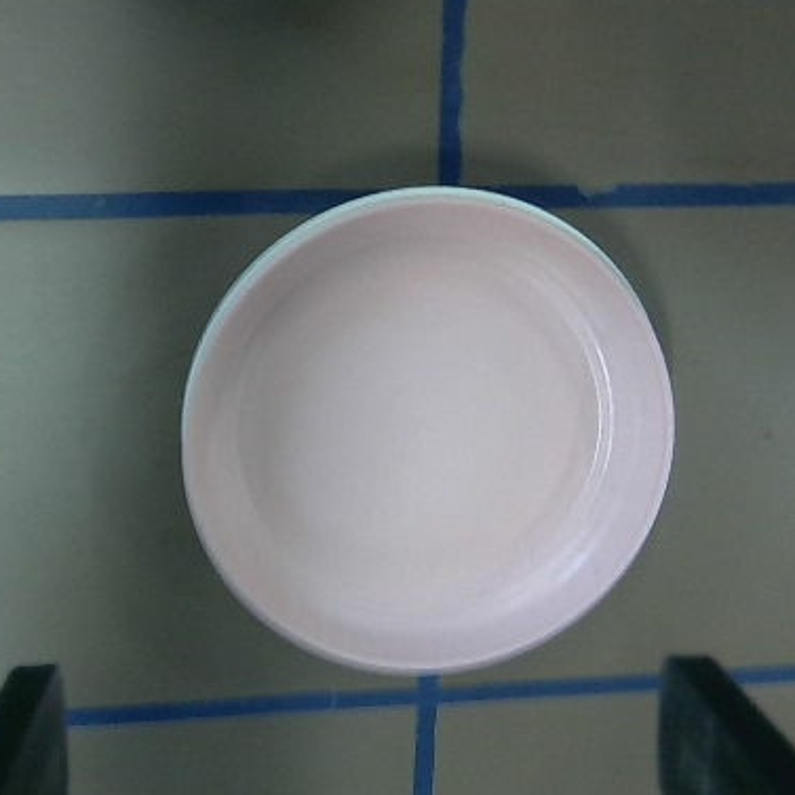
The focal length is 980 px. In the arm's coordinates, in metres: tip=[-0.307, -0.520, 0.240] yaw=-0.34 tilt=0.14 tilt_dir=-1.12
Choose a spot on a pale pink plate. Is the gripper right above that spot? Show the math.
Pale pink plate: pixel (427, 433)
Where the gripper would land: (255, 350)
Offset right in the picture ≈ 0.074 m
Offset up in the picture ≈ -0.042 m
Picture right, in the arm's axes = (cos(yaw), sin(yaw)) = (cos(-0.34), sin(-0.34)) = (0.943, -0.333)
Picture up, in the arm's axes = (-sin(yaw), cos(yaw)) = (0.333, 0.943)
Move = offset right × picture right + offset up × picture up = 0.074 × (0.943, -0.333) + (-0.042) × (0.333, 0.943) = (0.056, -0.064) m
Target = tip + move = (-0.307, -0.520) + (0.056, -0.064) = (-0.251, -0.584) m
Length of the move = √(0.056² + (-0.064)²) = 0.085 m
Lined up (within 0.02 m)? 0.085 ≥ 0.02, so no
